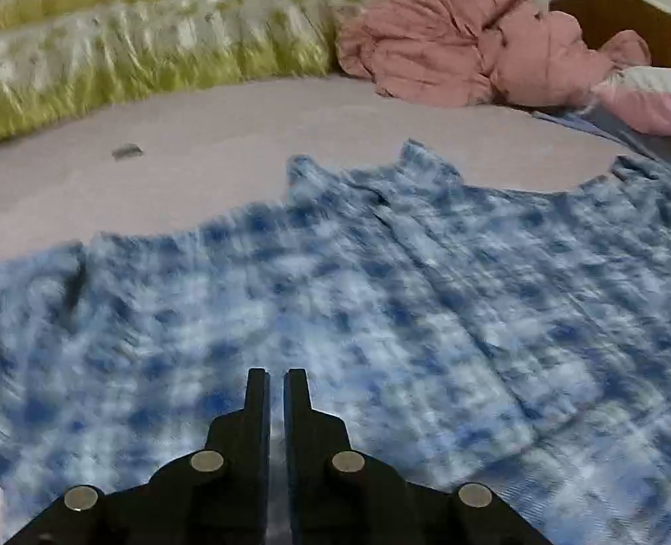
Seen from the camera, the spot at pixel 366,435 lies at a depth of 195mm.
From the camera's viewpoint, the farther of the spot at pixel 72,434 and the spot at pixel 189,352 is the spot at pixel 189,352.
In the depth comparison of the spot at pixel 366,131 and the spot at pixel 340,403, the closer one is the spot at pixel 340,403.
The spot at pixel 230,115 sits 780mm from the camera.
The depth at the spot at pixel 122,423 is 188mm.
A string stretched from the spot at pixel 72,434 to the spot at pixel 189,352 would measure 91mm.
